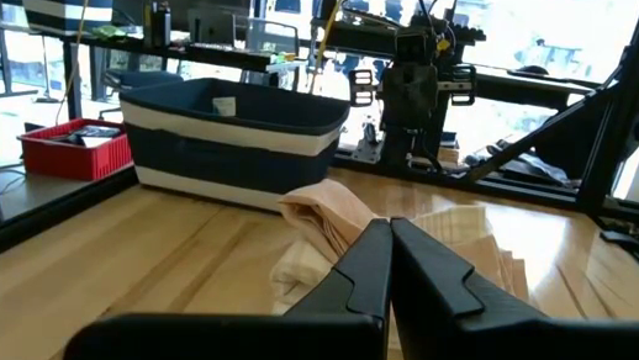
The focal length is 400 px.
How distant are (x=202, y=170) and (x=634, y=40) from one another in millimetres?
716

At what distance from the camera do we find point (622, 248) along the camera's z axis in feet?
1.916

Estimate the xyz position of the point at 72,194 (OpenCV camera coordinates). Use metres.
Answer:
(-0.301, 0.017, 0.502)

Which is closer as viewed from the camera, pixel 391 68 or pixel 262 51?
pixel 391 68

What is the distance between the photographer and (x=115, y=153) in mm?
2461

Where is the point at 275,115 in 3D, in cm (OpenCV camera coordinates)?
(-8.0, -12.1, 74.6)

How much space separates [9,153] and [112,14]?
1081 mm

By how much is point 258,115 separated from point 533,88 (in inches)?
29.65

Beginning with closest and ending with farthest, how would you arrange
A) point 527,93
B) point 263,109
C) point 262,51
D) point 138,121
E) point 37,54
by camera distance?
point 138,121 < point 263,109 < point 527,93 < point 262,51 < point 37,54

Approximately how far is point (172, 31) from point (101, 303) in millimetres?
2413

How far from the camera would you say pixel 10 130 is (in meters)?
2.967

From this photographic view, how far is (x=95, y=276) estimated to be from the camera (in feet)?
1.266

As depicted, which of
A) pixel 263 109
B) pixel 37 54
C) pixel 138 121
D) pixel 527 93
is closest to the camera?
pixel 138 121

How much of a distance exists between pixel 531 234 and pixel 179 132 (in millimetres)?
519

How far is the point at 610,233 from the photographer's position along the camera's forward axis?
617 mm

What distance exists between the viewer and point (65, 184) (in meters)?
2.297

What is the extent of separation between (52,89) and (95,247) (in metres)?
3.534

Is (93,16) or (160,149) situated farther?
(93,16)

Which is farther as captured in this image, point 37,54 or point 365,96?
point 37,54

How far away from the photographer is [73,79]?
2.658 m

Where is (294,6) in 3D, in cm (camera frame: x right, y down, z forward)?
(-17.1, -119.0, 271.3)

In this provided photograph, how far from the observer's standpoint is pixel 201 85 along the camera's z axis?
2.413ft

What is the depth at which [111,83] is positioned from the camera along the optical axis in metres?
3.111
